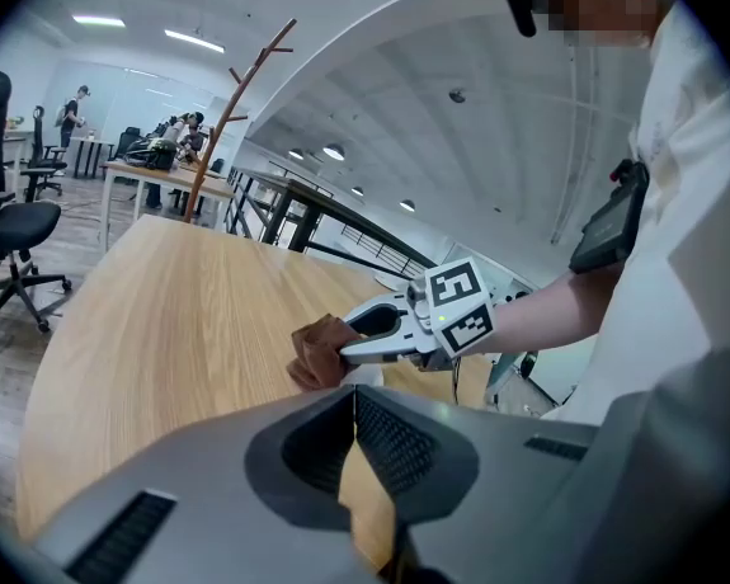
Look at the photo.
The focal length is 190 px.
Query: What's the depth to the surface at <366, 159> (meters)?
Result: ~5.290 m
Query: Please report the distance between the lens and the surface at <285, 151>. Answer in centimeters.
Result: ~530.4 cm
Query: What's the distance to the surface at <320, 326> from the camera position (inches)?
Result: ~9.0 in
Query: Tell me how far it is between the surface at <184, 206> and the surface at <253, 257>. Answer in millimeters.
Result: ~3617 mm
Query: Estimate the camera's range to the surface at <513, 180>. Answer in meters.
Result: ~3.272 m
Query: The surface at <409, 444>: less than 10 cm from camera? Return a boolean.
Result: true
